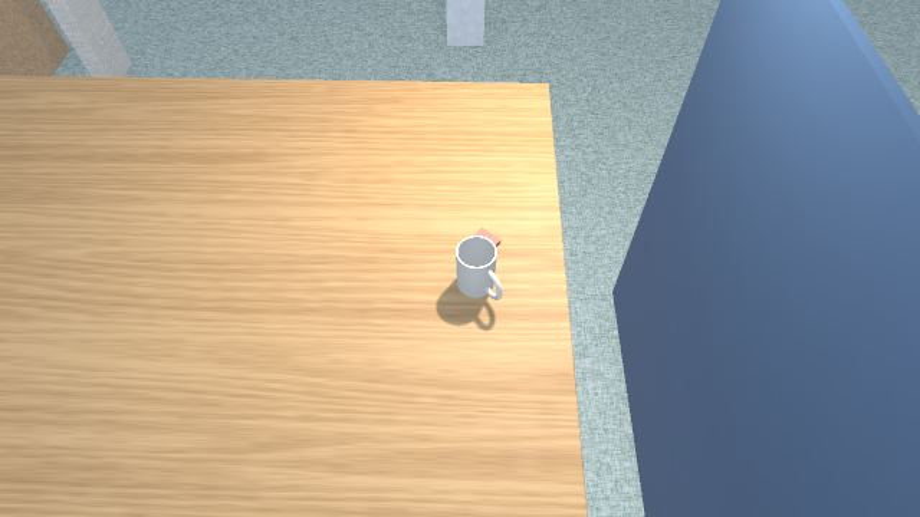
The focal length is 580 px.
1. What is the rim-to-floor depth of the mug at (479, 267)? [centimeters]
9.2
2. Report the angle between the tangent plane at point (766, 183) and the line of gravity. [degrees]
0
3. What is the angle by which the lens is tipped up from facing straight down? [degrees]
36
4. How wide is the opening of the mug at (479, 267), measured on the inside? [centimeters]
6.5
